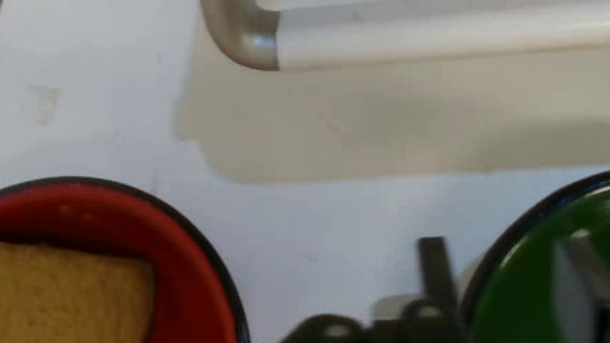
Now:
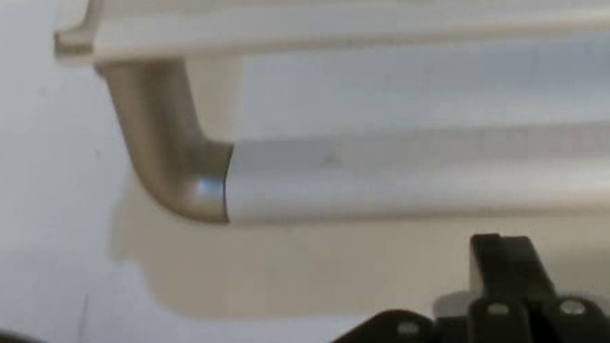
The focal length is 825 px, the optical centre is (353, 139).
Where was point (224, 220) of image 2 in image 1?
[276, 68]
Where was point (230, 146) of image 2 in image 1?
[277, 13]
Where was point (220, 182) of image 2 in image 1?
[272, 37]
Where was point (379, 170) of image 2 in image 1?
[393, 24]
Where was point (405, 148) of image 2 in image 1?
[412, 8]
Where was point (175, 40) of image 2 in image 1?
out of view
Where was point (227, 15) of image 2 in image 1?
out of view
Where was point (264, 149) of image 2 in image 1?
[304, 13]
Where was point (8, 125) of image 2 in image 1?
[84, 33]
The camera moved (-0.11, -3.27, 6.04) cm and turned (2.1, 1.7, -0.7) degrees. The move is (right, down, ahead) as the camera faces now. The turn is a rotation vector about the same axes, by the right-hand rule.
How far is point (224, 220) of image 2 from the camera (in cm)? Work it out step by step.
Match in image 1: (276, 68)
Lens distortion: small
With the camera's turn undone = (276, 68) rotated by (-2.1, -1.7, 0.7) degrees = (252, 97)
Disparity in y = 97 - 220 = -123 px
Pixels from centre = 97 - 139 = -42 px
Depth = (focal length * move down - pixels from centre * move ahead) / disparity = (825 * (-3.27) - (-42) * 6.04) / (-123) = (-2697.75 - (-253.68)) / (-123) = -2444.07 / (-123) = 19.9 cm
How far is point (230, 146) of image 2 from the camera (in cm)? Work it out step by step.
Match in image 1: (277, 13)
Lens distortion: small
With the camera's turn undone = (277, 13) rotated by (-2.1, -1.7, 0.7) degrees = (254, 42)
Disparity in y = 42 - 146 = -104 px
Pixels from centre = 42 - 139 = -97 px
Depth = (focal length * move down - pixels from centre * move ahead) / disparity = (825 * (-3.27) - (-97) * 6.04) / (-104) = (-2697.75 - (-585.88)) / (-104) = -2111.87 / (-104) = 20.3 cm
